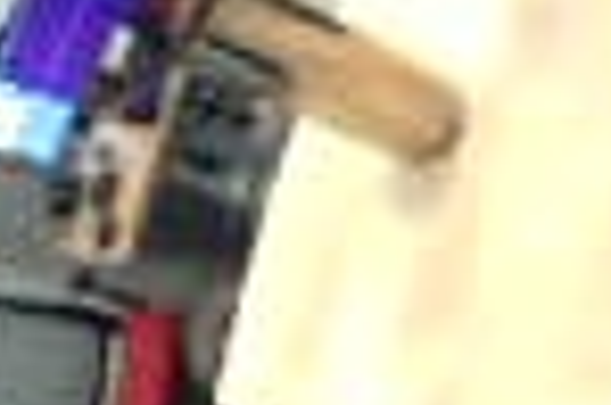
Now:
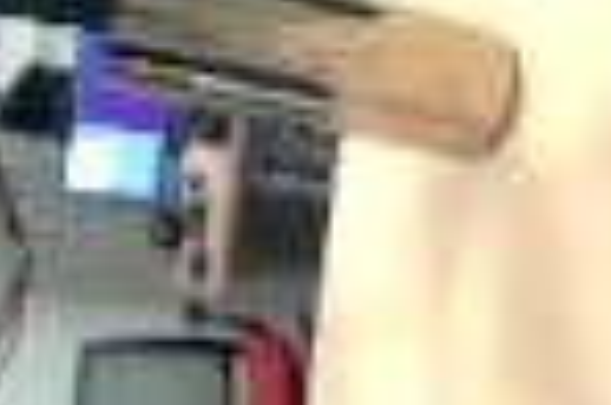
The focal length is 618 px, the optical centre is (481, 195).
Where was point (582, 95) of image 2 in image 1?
[506, 129]
